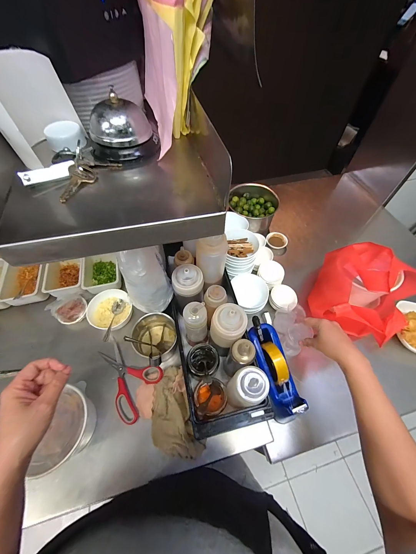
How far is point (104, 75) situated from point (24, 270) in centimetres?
54.7

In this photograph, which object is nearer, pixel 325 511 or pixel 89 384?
pixel 89 384

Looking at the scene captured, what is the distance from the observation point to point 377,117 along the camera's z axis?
84.5cm

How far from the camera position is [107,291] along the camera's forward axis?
1.891 ft

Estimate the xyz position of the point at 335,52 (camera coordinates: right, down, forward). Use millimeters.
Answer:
(1010, -1785, 1752)

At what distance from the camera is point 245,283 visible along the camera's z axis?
616 mm

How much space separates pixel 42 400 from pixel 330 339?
0.463 metres

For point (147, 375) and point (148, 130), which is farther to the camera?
point (147, 375)

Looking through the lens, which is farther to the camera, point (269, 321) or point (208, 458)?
point (269, 321)

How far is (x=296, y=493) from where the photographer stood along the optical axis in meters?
1.039

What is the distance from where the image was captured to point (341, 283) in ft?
1.678

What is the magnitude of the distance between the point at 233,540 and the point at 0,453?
269 millimetres

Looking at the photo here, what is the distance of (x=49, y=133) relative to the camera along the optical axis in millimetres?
253

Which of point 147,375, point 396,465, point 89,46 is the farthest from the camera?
point 147,375

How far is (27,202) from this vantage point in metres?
0.244

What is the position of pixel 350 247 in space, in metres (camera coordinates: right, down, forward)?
(0.354, -0.074, 0.549)

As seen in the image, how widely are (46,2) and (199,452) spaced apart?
2.079ft

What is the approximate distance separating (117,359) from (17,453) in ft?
0.837

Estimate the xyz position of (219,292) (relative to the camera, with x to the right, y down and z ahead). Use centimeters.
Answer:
(2.3, 3.0, 44.1)

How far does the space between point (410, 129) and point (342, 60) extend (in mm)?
1693

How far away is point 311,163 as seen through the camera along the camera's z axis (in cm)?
235.5

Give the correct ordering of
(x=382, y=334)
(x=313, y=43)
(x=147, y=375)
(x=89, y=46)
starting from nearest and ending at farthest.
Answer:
(x=89, y=46)
(x=382, y=334)
(x=147, y=375)
(x=313, y=43)

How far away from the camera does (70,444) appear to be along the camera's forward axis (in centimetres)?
37.2
